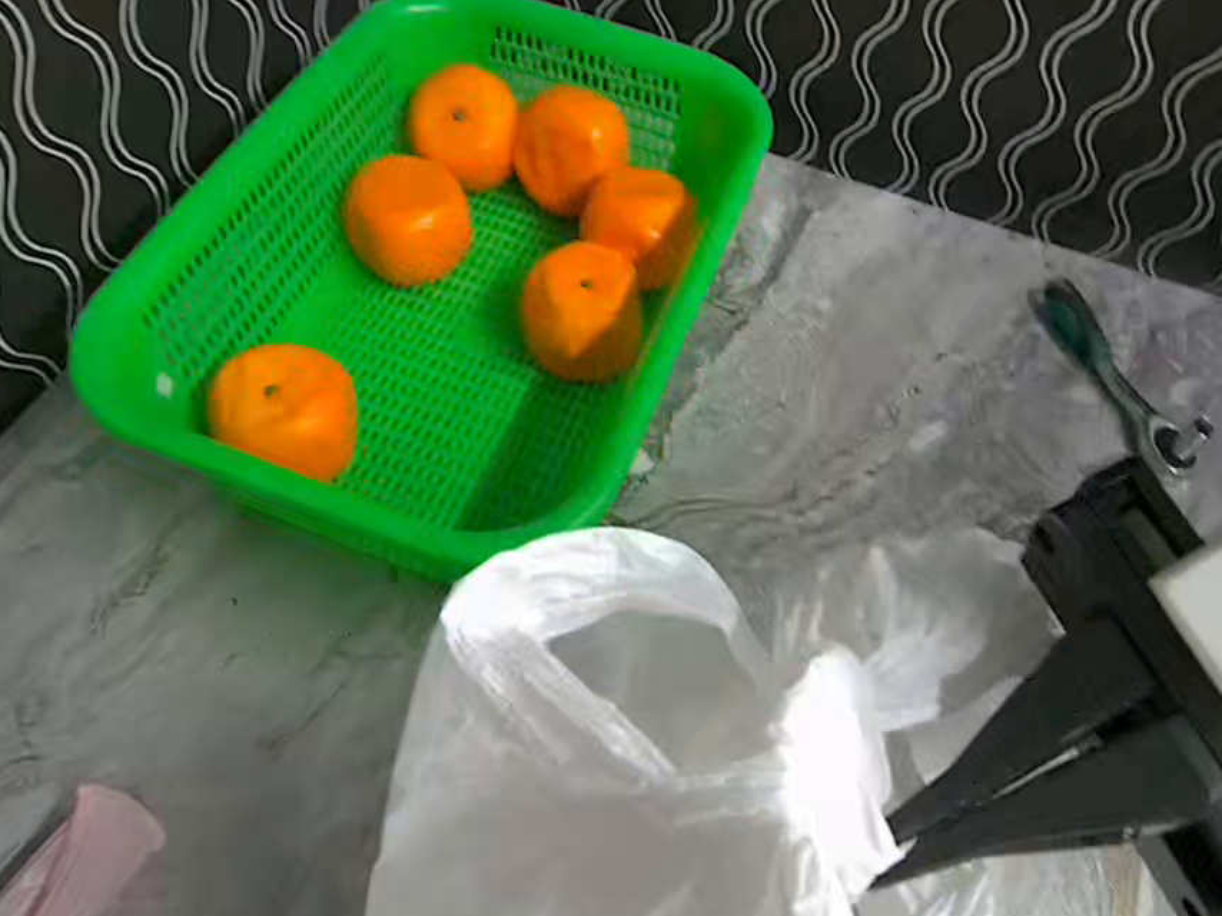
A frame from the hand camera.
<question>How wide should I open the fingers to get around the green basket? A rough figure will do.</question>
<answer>0.27 m wide.</answer>
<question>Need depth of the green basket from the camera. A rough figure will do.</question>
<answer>0.54 m or so.</answer>
